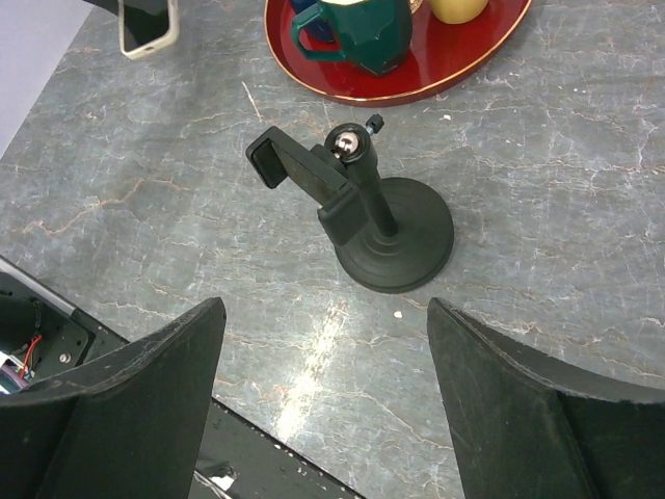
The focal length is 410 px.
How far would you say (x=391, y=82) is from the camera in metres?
0.430

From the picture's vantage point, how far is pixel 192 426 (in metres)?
0.114

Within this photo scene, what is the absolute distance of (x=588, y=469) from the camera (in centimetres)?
6.0

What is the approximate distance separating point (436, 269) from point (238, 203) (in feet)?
0.748

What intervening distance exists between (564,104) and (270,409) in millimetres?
394

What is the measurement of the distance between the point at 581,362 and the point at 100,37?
74.6 cm

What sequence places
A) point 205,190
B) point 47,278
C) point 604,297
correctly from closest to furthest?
point 604,297 → point 205,190 → point 47,278

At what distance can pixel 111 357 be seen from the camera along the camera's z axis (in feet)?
0.304

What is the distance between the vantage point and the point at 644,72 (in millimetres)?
361

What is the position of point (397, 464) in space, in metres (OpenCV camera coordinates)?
(0.055, 0.177, 0.334)

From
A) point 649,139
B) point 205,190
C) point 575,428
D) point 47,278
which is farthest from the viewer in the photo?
point 47,278

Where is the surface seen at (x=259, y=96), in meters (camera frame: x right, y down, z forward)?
(-0.086, -0.185, 0.485)

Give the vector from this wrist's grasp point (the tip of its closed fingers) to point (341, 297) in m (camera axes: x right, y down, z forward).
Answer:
(0.012, 0.024, 0.238)

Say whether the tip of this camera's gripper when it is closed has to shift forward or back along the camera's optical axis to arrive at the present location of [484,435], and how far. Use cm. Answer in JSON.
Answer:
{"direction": "back", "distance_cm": 5.5}

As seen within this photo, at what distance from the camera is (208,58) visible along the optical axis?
52.9 cm

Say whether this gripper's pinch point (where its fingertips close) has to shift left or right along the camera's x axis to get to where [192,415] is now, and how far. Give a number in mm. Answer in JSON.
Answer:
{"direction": "left", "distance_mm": 37}

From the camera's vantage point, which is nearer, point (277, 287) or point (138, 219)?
point (277, 287)

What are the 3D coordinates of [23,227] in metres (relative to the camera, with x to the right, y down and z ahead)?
(-0.418, -0.032, 0.546)

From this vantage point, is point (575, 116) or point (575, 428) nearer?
point (575, 428)

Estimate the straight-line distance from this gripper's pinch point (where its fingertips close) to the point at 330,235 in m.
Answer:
0.069

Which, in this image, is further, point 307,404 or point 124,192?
point 124,192

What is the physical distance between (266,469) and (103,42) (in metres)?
0.633

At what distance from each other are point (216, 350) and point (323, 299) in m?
0.255

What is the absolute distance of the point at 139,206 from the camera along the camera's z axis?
494 mm

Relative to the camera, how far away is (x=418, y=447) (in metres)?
0.332

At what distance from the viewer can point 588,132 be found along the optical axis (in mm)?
361

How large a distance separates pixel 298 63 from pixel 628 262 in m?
0.389
